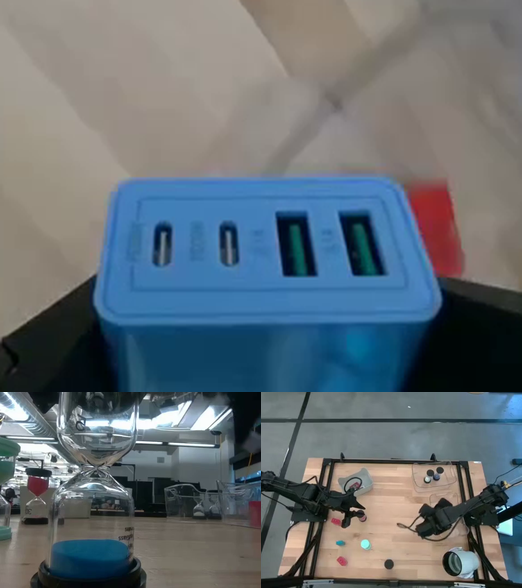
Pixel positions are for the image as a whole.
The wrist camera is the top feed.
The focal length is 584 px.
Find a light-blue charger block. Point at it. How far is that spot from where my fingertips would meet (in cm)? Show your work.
Where the fingertips would meet: pixel (257, 295), depth ≈ 10.9 cm
Light-blue charger block: pixel (269, 322), depth ≈ 7.4 cm
Ahead = object depth - fingertip depth = 7.4 - 10.9 = -3.5 cm
Right of the fingertips ≈ -0.2 cm
Down from the fingertips ≈ -0.3 cm
Total distance = sqrt(ahead^2 + right^2 + down^2) = sqrt((-3.5)^2 + (-0.2)^2 + (-0.3)^2) = 3.5 cm
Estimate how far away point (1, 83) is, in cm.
24.1
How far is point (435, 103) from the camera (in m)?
0.323
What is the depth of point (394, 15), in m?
0.307
